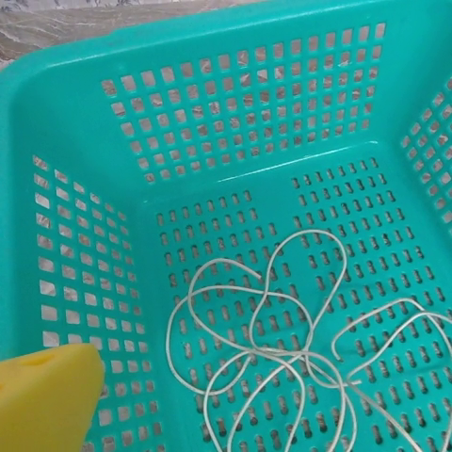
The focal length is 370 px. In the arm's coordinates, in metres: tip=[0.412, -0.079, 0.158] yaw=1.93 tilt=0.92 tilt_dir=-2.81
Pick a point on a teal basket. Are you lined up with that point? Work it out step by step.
Teal basket: at (256, 95)
Spot straight below the gripper: (277, 392)
Offset right in the image ≈ -0.014 m
Offset up in the image ≈ 0.163 m
Image right, in the arm's axes = (cos(yaw), sin(yaw)) = (cos(1.93), sin(1.93)) = (-0.352, 0.936)
Image up, in the arm's axes = (-sin(yaw), cos(yaw)) = (-0.936, -0.352)
Move = offset right × image right + offset up × image up = -0.014 × (-0.352, 0.936) + 0.163 × (-0.936, -0.352) = (-0.148, -0.070) m
Goal = tip + move = (0.412, -0.079) + (-0.148, -0.070) = (0.264, -0.149) m
Length of the move = √((-0.148)² + (-0.070)²) = 0.164 m
Lined up (within 0.02 m)? 0.164 ≥ 0.02, so no
